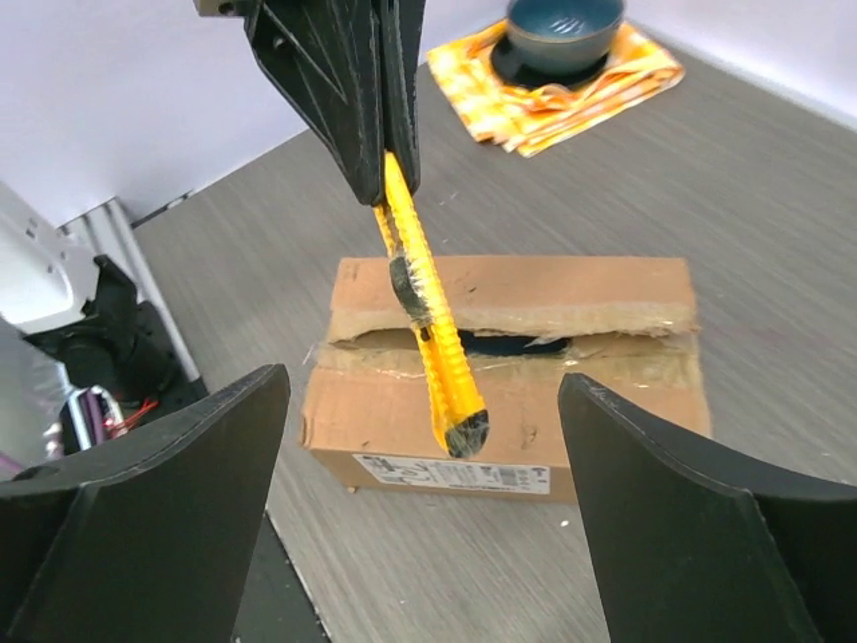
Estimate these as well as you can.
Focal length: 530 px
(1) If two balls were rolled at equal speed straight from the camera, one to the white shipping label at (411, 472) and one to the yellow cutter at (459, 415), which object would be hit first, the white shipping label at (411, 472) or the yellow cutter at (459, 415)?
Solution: the yellow cutter
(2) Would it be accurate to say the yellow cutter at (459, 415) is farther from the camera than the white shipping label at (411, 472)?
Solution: no
